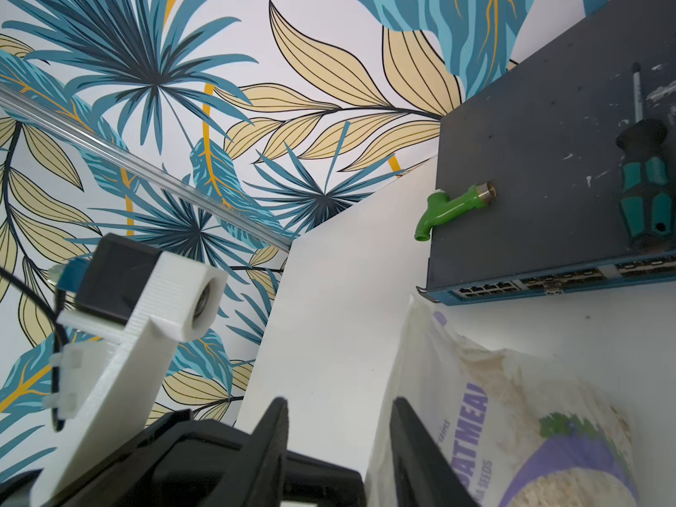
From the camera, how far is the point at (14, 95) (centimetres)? 63.8 cm
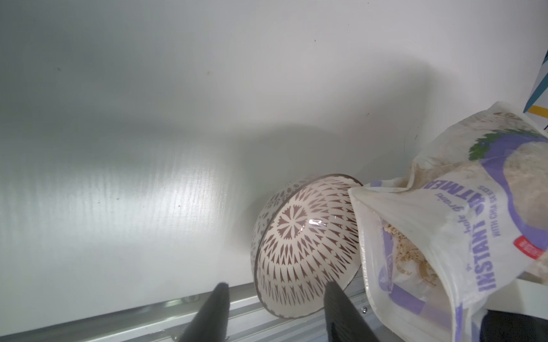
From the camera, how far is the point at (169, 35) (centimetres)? 13.1 cm
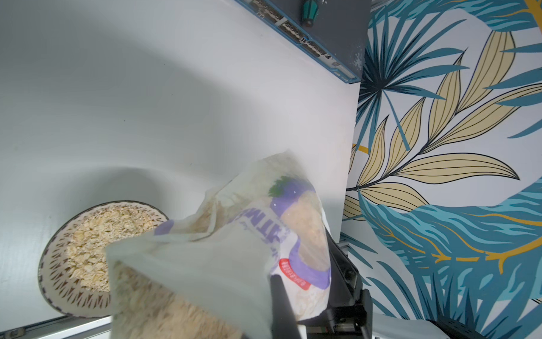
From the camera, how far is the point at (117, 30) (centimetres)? 23.4 cm
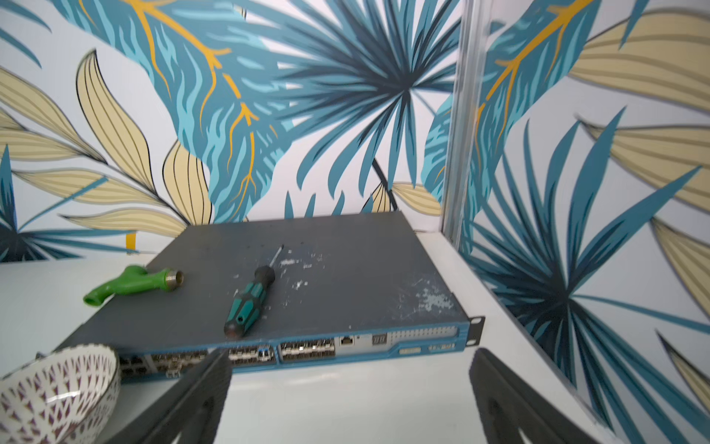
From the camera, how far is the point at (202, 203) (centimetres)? 50.9 cm
